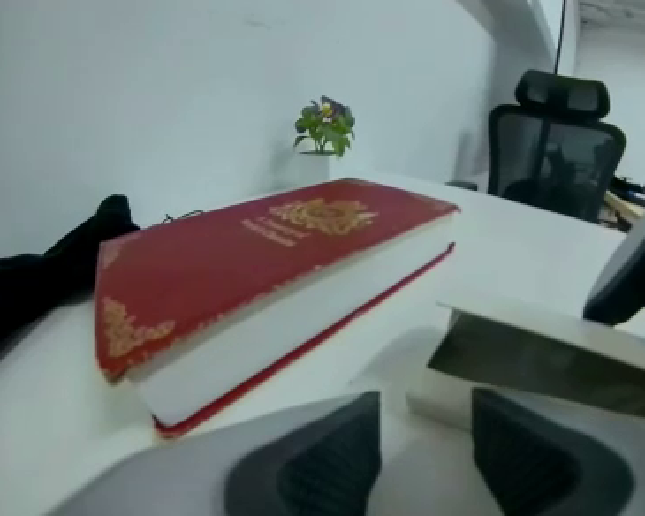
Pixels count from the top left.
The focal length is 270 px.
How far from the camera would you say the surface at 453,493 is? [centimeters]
Approximately 7.3 cm.
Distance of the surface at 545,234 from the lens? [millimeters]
Its depth is about 269 mm.
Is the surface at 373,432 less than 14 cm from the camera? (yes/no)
yes
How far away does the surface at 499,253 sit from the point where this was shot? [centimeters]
It's roughly 23.6 cm from the lens.
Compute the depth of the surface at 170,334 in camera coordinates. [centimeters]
The surface at 170,334 sits about 10.4 cm away.
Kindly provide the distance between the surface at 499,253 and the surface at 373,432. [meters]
Straight line: 0.233 m.
